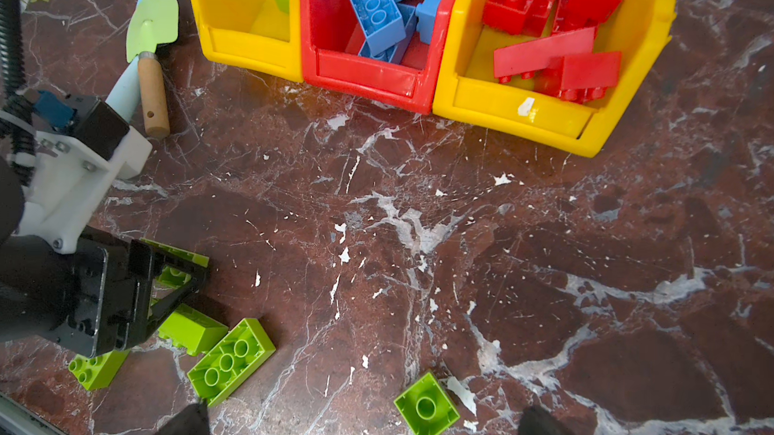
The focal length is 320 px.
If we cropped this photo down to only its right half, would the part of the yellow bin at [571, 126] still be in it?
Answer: yes
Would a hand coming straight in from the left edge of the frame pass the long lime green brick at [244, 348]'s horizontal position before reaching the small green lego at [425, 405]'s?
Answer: yes
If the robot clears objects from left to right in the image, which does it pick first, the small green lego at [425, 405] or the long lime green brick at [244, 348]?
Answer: the long lime green brick
